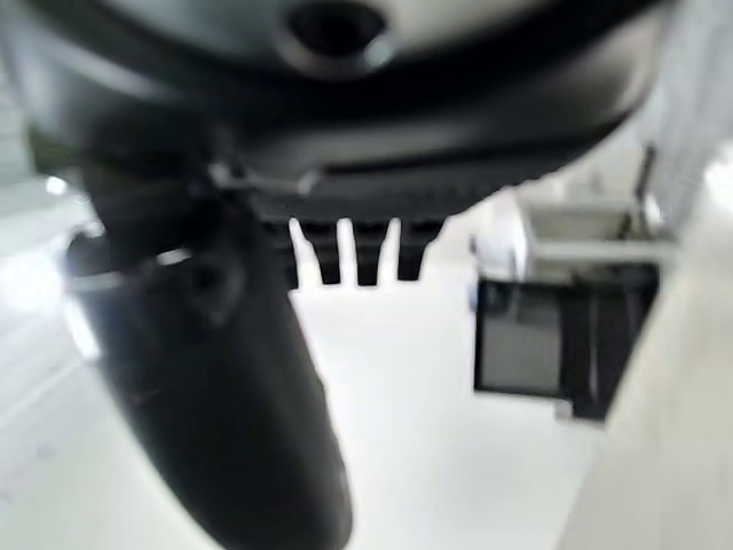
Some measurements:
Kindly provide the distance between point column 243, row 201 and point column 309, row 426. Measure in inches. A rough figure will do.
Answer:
about 2 inches
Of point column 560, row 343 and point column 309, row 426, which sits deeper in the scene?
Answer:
point column 560, row 343
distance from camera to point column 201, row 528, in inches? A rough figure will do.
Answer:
about 3 inches
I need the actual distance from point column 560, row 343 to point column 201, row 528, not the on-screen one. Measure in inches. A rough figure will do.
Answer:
about 48 inches
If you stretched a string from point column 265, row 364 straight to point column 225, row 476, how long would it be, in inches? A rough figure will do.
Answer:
about 1 inch
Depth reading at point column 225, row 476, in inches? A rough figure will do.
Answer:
about 3 inches
